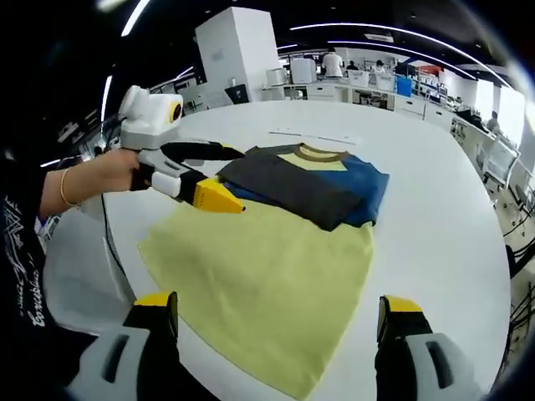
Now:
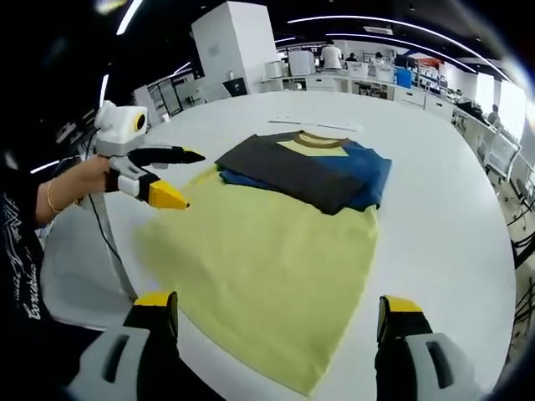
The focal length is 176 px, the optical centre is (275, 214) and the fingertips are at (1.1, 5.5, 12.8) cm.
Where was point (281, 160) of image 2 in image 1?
[281, 174]
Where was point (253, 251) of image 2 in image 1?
[253, 264]
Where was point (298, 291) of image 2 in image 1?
[296, 304]
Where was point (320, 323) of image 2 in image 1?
[316, 333]
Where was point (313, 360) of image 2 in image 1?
[308, 368]
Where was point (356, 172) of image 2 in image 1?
[354, 187]
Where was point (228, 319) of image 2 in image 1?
[227, 328]
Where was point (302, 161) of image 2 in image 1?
[301, 175]
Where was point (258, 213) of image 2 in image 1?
[258, 227]
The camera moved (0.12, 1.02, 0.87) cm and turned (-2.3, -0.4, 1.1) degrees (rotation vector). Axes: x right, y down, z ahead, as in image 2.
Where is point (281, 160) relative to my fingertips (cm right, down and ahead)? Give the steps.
In image 1: (281, 174)
Lens distortion: small
Without the rotation = (281, 174) rotated by (2.3, 0.4, -1.1) degrees = (281, 166)
Disparity in y = 166 − 160 = 6 px, too small to triangulate
Estimated depth ≈ 32.8 cm
Right of the camera ≈ 1.1 cm
Down from the camera ≈ -10.3 cm
From the fingertips = (right, down, depth) − fingertips = (1.1, -10.3, 32.8) − (1.1, 5.5, 12.8) = (0.0, -15.8, 20.0) cm
Between the fingers? no
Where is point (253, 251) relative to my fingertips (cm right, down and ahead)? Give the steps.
In image 1: (253, 264)
Lens distortion: small
Without the rotation = (253, 264) rotated by (2.3, 0.4, -1.1) degrees = (255, 257)
Disparity in y = 257 − 251 = 6 px, too small to triangulate
Estimated depth ≈ 20.9 cm
Right of the camera = (x − centre x) × depth / focal length = (253 − 275) × 20.9 / 176 = -2.6 cm
Down from the camera = (y − centre y) × depth / focal length = (251 − 214) × 20.9 / 176 = 4.4 cm
From the fingertips = (right, down, depth) − fingertips = (-2.6, 4.4, 20.9) − (1.1, 5.5, 12.8) = (-3.7, -1.1, 8.1) cm
Between the fingers? no
